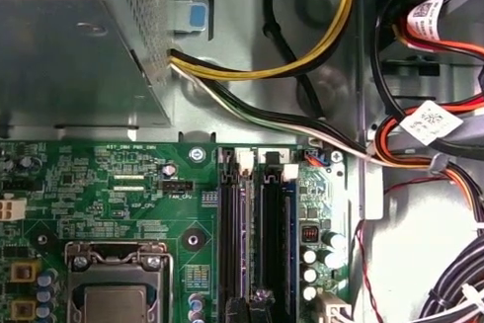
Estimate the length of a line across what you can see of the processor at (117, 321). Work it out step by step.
Actual size ≈ 3.1 cm
Edge pixels: (82, 321), (147, 321)
Size in the image = 147 − 82 = 65 px
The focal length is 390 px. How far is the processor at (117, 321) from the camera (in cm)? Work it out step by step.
Distance from the camera = focal length × actual size ÷ size in the image = 390 × 3.1 ÷ 65 = 18.6 cm
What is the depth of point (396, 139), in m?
0.182
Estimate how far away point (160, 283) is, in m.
0.193
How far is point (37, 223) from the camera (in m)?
0.195
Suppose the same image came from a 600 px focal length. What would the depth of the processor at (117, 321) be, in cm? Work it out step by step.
Distance from the camera = focal length × actual size ÷ size in the image = 600 × 3.1 ÷ 65 = 28.6 cm
